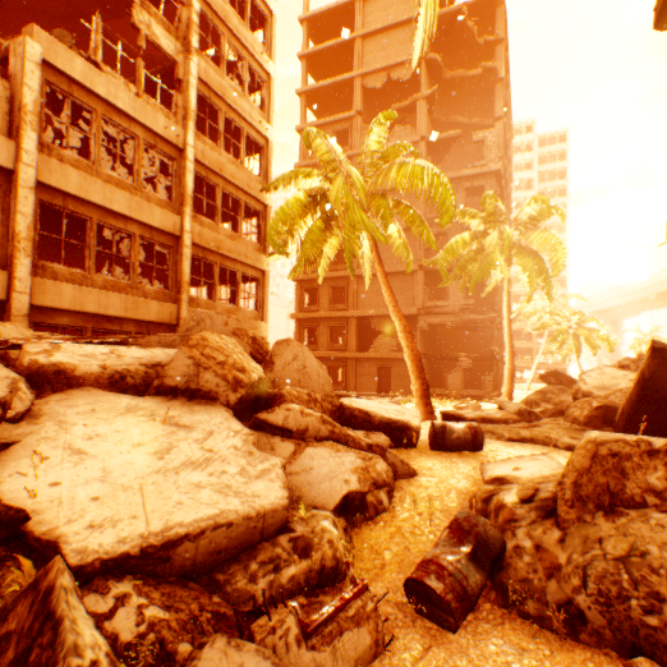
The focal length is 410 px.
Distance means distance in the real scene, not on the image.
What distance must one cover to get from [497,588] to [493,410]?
260 inches

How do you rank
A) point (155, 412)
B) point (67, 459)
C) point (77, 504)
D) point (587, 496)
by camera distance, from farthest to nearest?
point (155, 412) > point (67, 459) > point (587, 496) > point (77, 504)

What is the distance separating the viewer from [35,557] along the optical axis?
3.12 meters

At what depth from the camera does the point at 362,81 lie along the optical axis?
32.7 metres

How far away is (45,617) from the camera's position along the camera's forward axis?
1860 mm

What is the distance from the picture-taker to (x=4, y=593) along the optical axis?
2.86 m

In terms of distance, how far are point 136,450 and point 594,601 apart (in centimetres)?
459

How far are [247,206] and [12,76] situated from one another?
8.89m

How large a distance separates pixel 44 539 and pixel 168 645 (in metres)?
1.33

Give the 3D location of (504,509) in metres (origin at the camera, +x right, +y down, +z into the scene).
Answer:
(1.81, 1.87, 4.23)

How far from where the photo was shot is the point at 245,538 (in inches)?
146

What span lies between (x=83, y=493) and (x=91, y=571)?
0.92m

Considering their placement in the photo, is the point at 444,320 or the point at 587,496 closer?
the point at 587,496

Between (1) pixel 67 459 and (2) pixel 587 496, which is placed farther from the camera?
(1) pixel 67 459

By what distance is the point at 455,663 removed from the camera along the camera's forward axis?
295 cm

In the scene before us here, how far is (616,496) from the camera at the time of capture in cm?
363

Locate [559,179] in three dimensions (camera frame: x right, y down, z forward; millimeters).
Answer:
(39821, -26932, 73409)

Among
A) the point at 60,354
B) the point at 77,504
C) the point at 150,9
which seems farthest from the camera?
the point at 150,9

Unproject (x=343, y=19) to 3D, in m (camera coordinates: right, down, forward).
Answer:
(0.83, -25.80, 35.18)

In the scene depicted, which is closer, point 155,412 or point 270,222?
point 155,412

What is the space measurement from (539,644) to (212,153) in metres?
16.7

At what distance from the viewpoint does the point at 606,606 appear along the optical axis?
301 cm

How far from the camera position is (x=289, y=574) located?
3.50 meters
